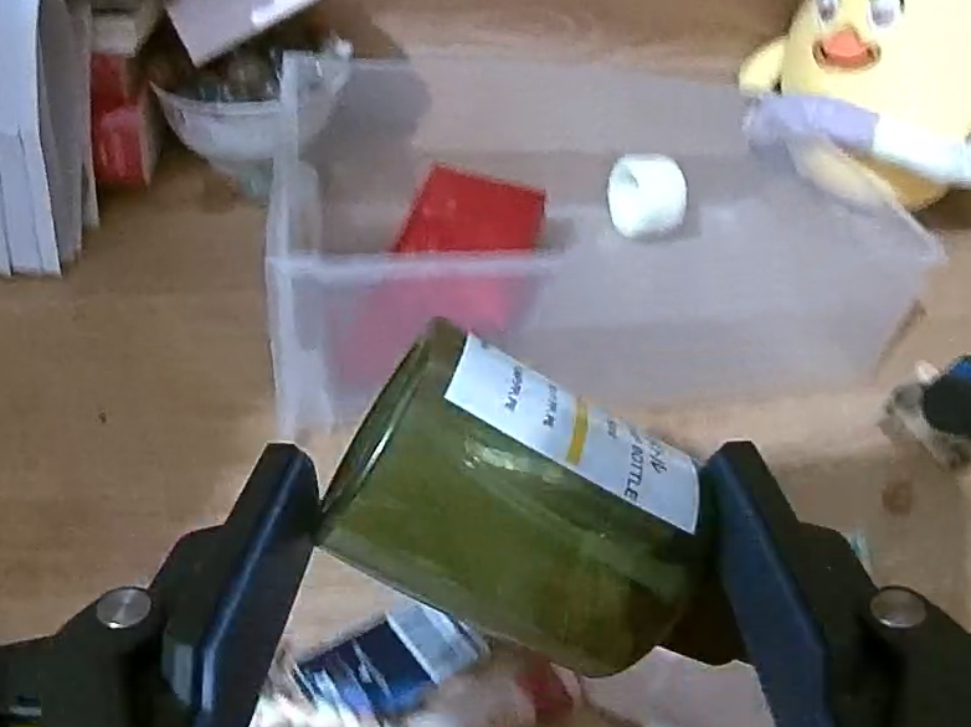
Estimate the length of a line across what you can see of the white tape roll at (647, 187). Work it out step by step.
True span ≈ 4.1 cm
Edges: (607, 196), (687, 196)
Span in pixels = 687 - 607 = 80 px
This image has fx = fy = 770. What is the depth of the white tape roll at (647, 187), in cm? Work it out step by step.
Distance from the camera = focal length · true span / span in pixels = 770 · 4.1 / 80 = 39.5 cm
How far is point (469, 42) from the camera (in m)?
0.465
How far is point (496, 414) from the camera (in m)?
0.100
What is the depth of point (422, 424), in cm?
9.5
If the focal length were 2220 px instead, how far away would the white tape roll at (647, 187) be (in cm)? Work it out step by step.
Distance from the camera = focal length · true span / span in pixels = 2220 · 4.1 / 80 = 113.8 cm
